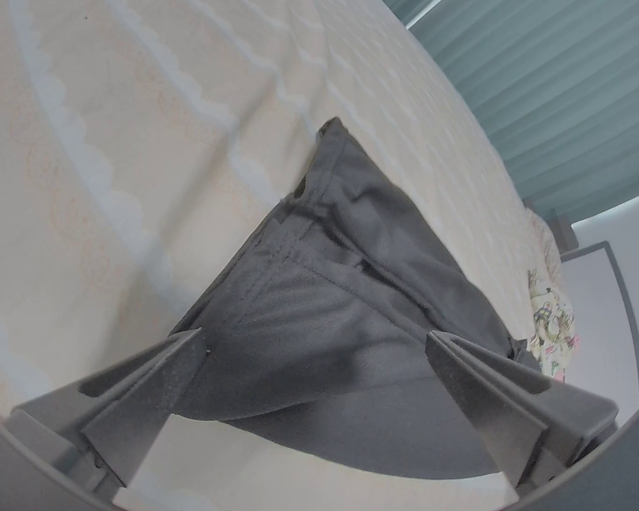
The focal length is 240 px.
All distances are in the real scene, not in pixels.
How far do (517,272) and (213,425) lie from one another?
705 millimetres

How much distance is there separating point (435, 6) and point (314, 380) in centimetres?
176.7

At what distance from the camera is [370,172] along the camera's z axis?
0.575 ft

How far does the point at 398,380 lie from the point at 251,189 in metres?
0.16

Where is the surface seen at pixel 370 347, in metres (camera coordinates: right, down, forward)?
(0.032, 0.059, 0.152)

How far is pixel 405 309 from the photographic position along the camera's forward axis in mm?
184

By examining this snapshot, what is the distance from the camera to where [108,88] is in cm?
8.6

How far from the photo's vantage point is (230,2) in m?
0.16

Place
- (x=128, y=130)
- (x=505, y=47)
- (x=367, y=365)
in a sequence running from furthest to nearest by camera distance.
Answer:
(x=505, y=47), (x=367, y=365), (x=128, y=130)

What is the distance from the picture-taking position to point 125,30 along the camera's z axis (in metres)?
0.09

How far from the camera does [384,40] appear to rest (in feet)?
1.40

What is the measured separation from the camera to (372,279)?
167mm

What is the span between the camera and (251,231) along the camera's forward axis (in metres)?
0.13

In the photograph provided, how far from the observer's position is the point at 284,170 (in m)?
0.15

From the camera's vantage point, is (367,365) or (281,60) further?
(281,60)

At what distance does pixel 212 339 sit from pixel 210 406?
30 millimetres

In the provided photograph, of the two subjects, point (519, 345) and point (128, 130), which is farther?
point (519, 345)

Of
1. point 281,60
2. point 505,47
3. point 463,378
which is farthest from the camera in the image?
point 505,47

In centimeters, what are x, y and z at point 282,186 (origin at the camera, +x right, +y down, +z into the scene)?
(-2.4, -4.3, 15.0)

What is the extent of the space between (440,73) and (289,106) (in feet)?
3.43

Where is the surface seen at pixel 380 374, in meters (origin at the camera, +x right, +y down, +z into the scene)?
(0.040, 0.078, 0.151)

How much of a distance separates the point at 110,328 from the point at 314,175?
127mm
